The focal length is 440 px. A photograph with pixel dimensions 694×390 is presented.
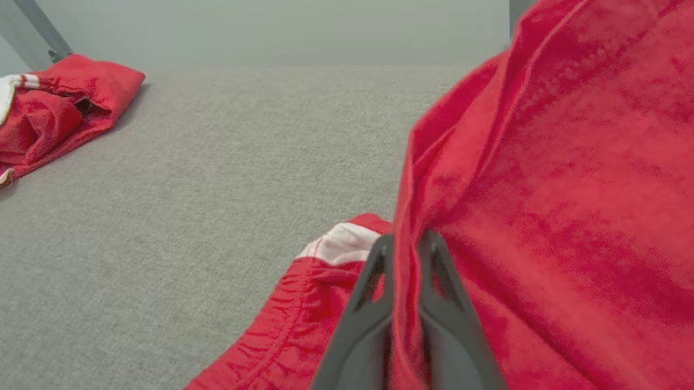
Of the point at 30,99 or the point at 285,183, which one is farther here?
the point at 30,99

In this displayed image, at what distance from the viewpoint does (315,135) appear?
0.326 meters

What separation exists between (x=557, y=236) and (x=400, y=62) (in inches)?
25.08

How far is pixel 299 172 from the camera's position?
299 mm

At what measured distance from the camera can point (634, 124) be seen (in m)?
0.121

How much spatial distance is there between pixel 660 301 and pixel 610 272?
0.049 feet

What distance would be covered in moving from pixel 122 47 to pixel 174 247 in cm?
84.7

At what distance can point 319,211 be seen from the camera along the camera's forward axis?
0.876ft

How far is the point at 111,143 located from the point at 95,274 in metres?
0.158

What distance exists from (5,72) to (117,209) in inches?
31.28

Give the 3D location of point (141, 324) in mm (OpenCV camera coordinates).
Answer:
(-112, 72, 247)

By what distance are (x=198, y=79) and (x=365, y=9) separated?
0.317m

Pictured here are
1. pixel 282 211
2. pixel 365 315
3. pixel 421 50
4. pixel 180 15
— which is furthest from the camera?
pixel 180 15

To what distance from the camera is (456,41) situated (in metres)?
0.643

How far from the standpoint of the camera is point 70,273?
0.294 meters

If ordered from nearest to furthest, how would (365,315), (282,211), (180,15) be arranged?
1. (365,315)
2. (282,211)
3. (180,15)

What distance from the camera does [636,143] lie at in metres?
0.120

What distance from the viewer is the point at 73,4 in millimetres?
924

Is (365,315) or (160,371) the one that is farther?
(160,371)

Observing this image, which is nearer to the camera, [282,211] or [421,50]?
[282,211]

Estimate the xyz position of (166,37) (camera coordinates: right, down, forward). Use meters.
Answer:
(-0.349, -0.307, 0.890)

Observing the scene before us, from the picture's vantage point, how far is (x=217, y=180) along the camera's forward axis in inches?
12.42

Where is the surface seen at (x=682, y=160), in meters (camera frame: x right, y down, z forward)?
(0.096, -0.010, 0.115)
